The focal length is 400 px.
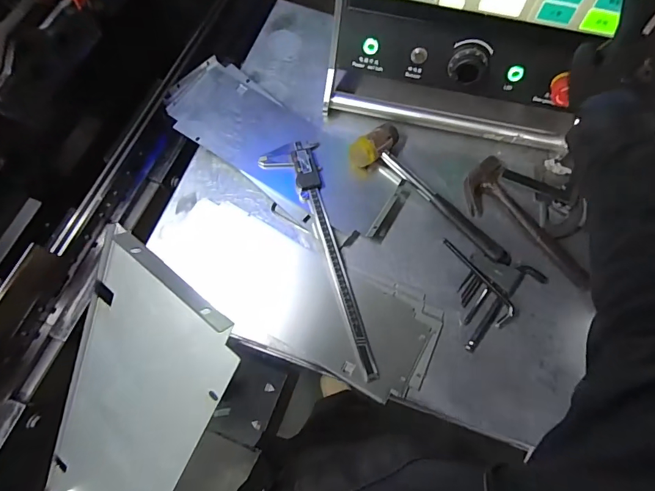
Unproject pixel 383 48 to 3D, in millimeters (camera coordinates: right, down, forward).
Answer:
(87, -308, 623)

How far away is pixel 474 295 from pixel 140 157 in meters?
0.623

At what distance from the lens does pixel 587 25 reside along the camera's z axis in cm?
53.9

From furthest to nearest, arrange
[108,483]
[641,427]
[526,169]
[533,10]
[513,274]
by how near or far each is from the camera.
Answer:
[526,169], [513,274], [533,10], [108,483], [641,427]

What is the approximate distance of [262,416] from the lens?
137.5 centimetres

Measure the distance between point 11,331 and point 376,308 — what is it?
0.545m

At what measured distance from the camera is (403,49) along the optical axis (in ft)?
2.028

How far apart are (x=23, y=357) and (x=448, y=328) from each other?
662mm

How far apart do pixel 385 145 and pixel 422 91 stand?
0.225 metres

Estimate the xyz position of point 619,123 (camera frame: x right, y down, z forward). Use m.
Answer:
(0.309, -0.129, 0.421)

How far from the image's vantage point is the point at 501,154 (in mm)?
729

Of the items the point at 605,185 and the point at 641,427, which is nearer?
the point at 641,427

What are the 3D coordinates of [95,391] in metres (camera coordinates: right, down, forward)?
(-0.215, 0.135, 0.369)

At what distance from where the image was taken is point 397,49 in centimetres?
62.0

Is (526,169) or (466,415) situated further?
(526,169)

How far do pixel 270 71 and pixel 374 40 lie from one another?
231mm

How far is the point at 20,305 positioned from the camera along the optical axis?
58.9 centimetres

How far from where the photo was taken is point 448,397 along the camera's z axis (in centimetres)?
59.5

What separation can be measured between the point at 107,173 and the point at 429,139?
1.867 feet

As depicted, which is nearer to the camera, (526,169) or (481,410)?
(481,410)

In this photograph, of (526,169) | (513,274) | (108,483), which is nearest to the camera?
(108,483)

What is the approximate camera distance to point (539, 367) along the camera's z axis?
61.3 cm

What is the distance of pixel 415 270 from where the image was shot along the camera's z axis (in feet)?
2.155
